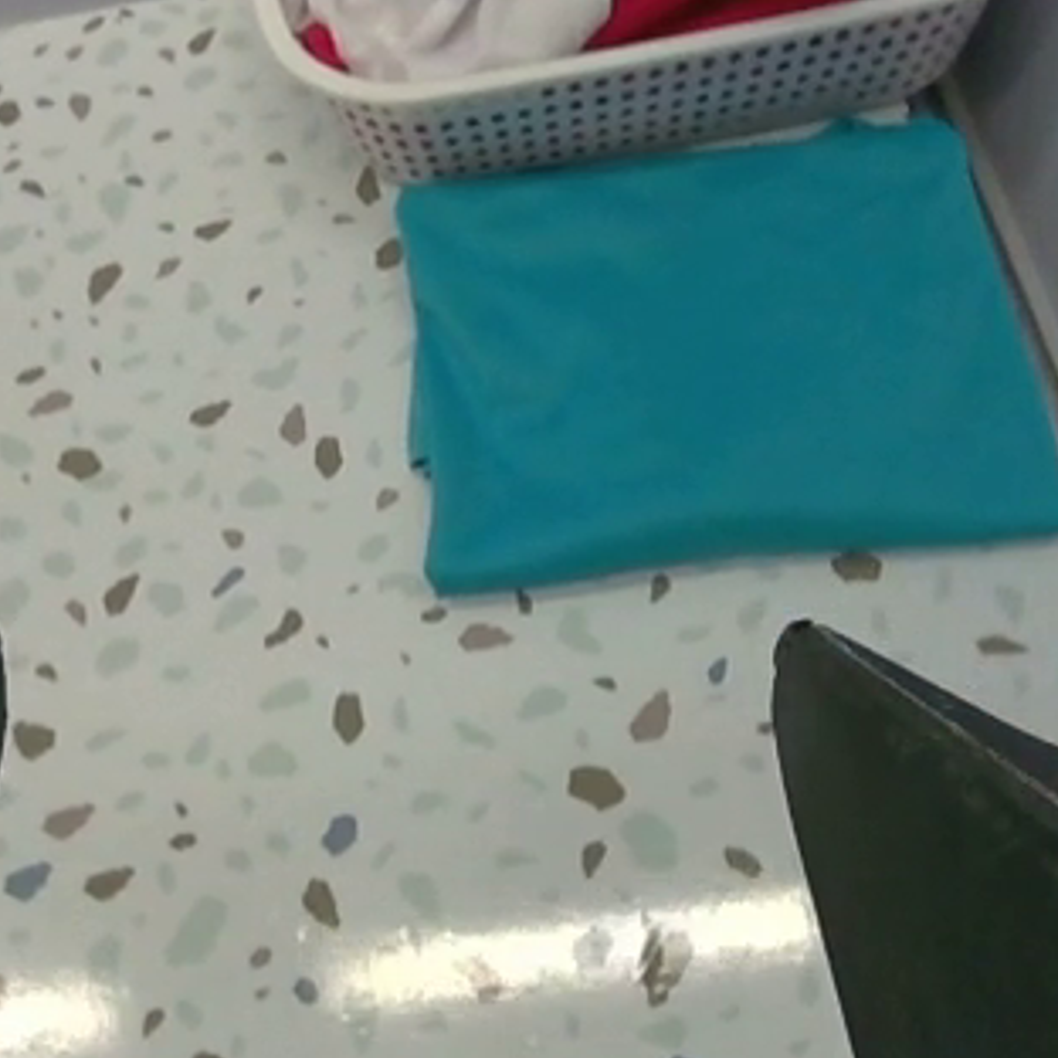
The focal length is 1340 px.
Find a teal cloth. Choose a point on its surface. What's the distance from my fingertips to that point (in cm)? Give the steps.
Where the fingertips would meet: at (384, 653), depth: about 14.9 cm
Teal cloth: at (703, 354), depth: about 55.5 cm
Ahead = object depth - fingertip depth = 55.5 - 14.9 = 40.6 cm
Right of the fingertips: about 12.9 cm
Down from the fingertips: about -7.5 cm
Straight-line distance = sqrt(ahead^2 + right^2 + down^2) = sqrt(40.6^2 + 12.9^2 + (-7.5)^2) = 43.3 cm
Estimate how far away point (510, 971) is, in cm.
46.7
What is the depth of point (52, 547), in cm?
57.7
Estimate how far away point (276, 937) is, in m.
0.48
